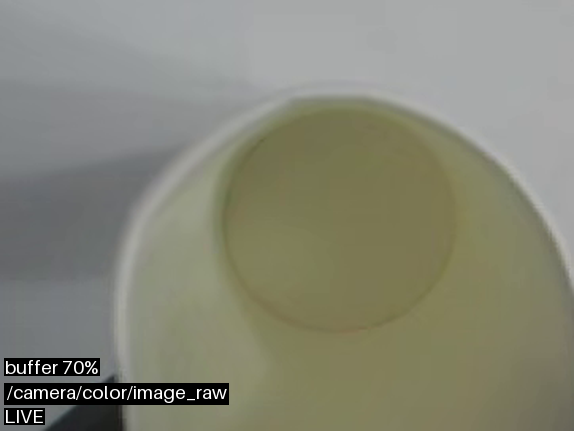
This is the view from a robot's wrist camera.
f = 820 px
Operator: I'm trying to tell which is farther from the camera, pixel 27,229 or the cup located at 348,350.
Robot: pixel 27,229
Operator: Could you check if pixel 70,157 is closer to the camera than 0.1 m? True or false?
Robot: False
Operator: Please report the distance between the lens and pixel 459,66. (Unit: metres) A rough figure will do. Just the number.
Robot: 0.22
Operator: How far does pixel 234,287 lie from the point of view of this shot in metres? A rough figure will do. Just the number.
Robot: 0.17
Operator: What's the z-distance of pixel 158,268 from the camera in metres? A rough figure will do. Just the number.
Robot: 0.14
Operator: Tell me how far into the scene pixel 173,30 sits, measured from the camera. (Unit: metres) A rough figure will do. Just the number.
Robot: 0.23
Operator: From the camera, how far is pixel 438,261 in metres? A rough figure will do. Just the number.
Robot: 0.18
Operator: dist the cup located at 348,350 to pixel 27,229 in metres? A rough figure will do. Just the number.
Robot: 0.11
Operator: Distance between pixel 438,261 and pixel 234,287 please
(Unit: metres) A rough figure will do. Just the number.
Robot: 0.04
